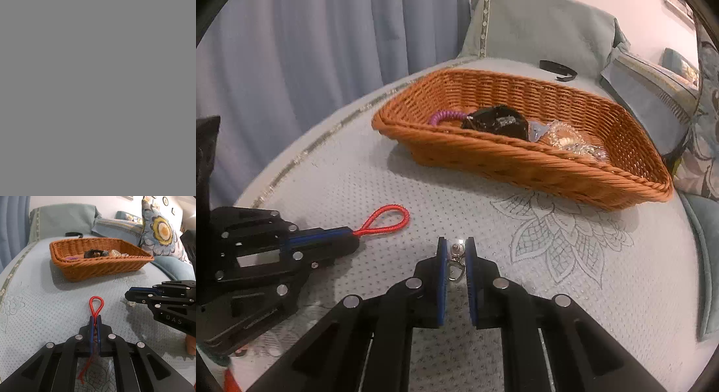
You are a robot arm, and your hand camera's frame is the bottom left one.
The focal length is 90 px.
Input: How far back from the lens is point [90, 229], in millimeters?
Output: 922
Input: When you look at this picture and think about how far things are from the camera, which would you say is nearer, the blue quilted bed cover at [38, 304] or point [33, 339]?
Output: point [33, 339]
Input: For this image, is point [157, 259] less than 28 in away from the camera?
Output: yes
